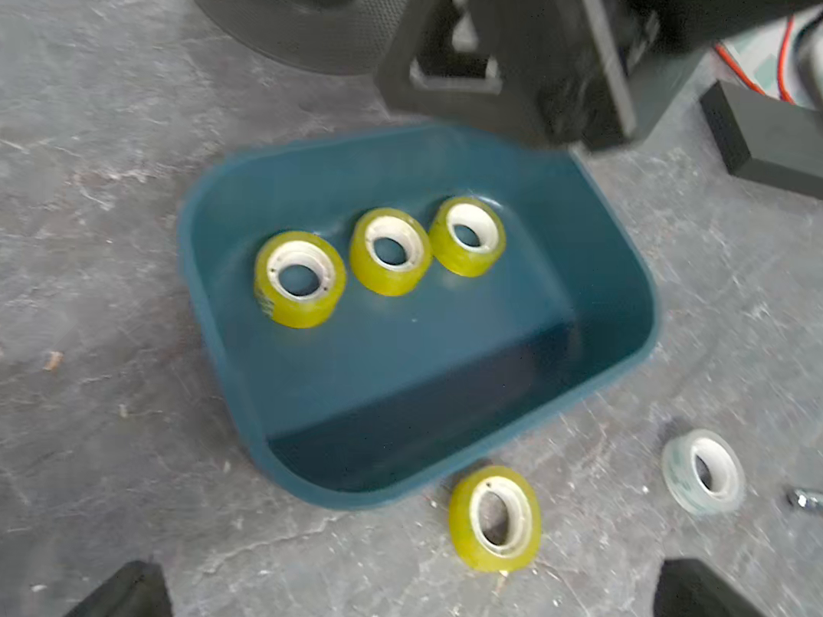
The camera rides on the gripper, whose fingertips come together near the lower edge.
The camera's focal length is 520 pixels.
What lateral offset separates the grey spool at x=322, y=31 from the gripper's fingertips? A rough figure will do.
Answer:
Left by 6cm.
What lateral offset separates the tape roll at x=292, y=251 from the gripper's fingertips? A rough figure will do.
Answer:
Left by 6cm.
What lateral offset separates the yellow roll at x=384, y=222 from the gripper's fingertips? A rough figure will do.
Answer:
Left by 1cm.
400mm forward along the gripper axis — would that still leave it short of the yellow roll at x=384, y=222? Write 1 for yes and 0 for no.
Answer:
0
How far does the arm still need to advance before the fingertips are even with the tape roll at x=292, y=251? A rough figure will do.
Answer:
Around 21cm.
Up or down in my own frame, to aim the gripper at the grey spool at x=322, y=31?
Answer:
Up.
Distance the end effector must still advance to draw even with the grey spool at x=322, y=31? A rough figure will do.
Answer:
Around 38cm.
